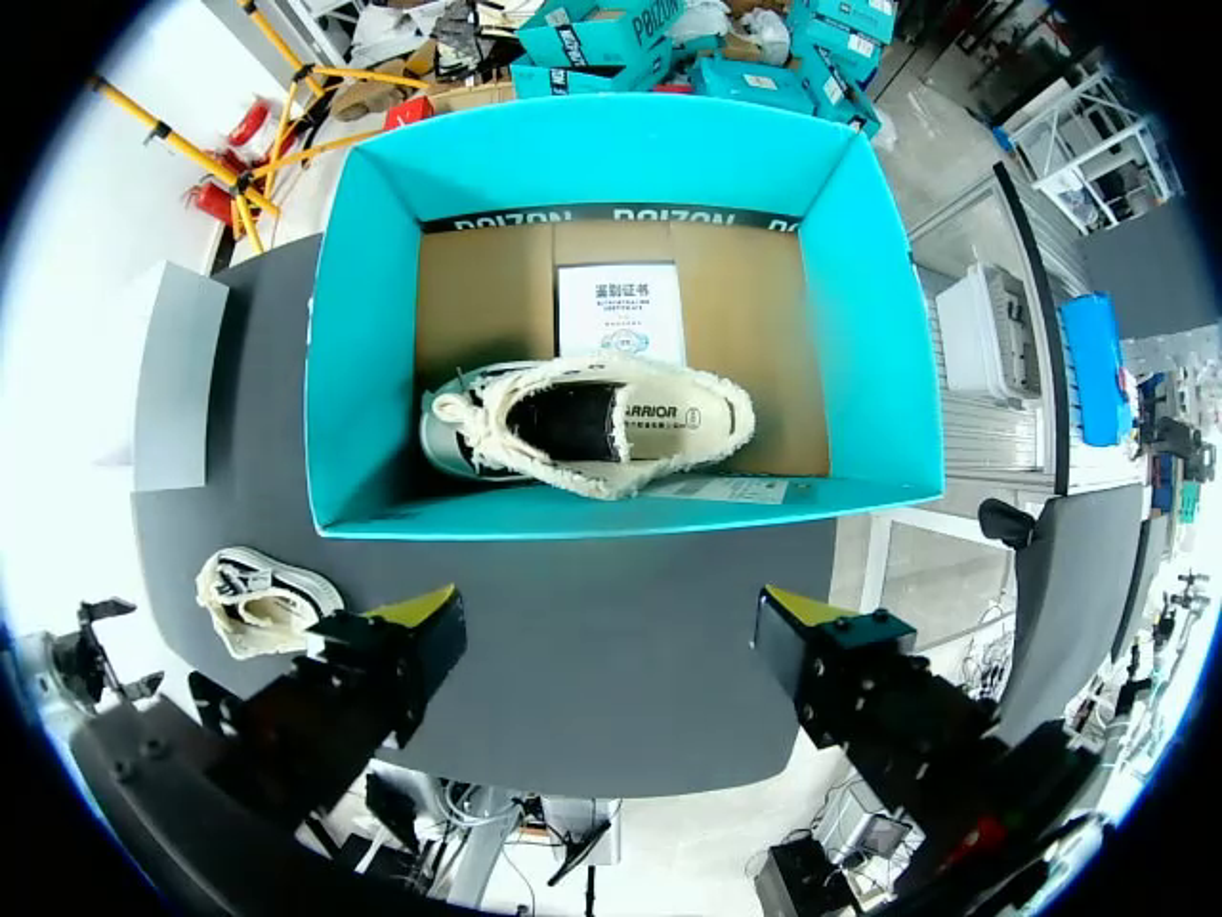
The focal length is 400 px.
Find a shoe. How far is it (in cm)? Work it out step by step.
Position in the image: (600, 425)
Edges: (577, 491), (598, 353)
Apparent size = √((598 − 577)² + (491 − 353)²) = 140 px
True size ≈ 8.7 cm
Depth = focal length × true size ÷ apparent size = 400 × 8.7 ÷ 140 = 24.9 cm
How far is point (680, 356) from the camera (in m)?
0.346
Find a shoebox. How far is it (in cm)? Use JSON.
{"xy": [447, 249], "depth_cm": 34.0}
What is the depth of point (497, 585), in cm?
34.9
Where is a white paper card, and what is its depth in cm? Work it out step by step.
Position in the image: (617, 306)
Edges: (558, 314), (680, 314)
Apparent size = 680 − 558 = 122 px
True size ≈ 11.0 cm
Depth = focal length × true size ÷ apparent size = 400 × 11.0 ÷ 122 = 36.1 cm
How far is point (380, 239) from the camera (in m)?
0.257
